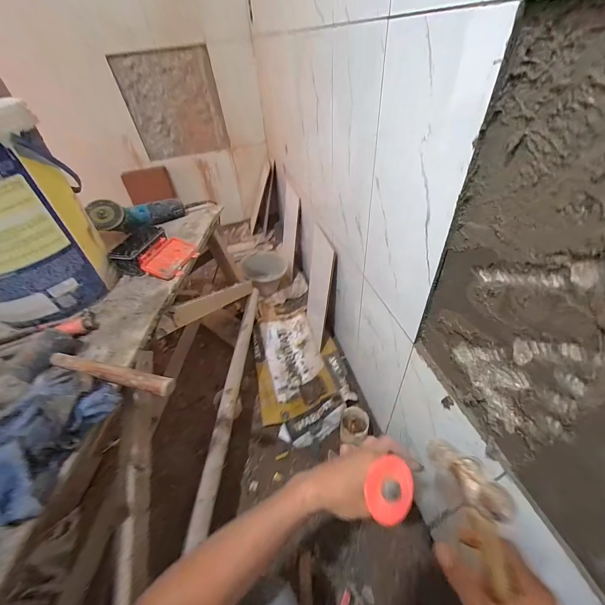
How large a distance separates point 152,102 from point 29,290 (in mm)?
1498

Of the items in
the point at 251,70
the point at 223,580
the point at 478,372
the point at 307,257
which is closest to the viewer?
the point at 223,580

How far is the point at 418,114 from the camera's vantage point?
0.416 m

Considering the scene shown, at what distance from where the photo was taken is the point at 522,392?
37.0 cm

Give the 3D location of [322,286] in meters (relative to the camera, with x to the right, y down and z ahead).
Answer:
(0.086, -0.070, 1.234)

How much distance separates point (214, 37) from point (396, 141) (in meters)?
1.620

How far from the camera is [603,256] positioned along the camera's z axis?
249mm

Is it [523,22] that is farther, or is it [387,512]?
[387,512]

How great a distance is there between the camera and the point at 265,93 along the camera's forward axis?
161.9 centimetres

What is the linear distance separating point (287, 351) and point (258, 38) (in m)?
1.618

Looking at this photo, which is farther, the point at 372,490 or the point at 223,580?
the point at 372,490

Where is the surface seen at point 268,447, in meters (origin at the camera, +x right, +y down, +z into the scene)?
(-0.122, 0.518, 1.010)

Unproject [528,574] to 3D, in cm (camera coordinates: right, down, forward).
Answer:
(21.6, 25.9, 27.0)

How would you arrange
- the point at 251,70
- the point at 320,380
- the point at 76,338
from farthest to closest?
1. the point at 251,70
2. the point at 320,380
3. the point at 76,338

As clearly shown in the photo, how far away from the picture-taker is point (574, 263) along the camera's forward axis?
0.903 ft

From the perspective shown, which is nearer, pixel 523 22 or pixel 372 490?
pixel 523 22

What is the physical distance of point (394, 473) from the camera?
14.91 inches

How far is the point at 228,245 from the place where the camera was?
1.917 m

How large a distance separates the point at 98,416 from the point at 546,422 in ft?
2.061

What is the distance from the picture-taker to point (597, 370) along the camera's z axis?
278mm

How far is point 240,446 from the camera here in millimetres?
1025

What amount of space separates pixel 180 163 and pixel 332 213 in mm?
1332

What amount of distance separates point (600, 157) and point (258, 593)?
72.3cm
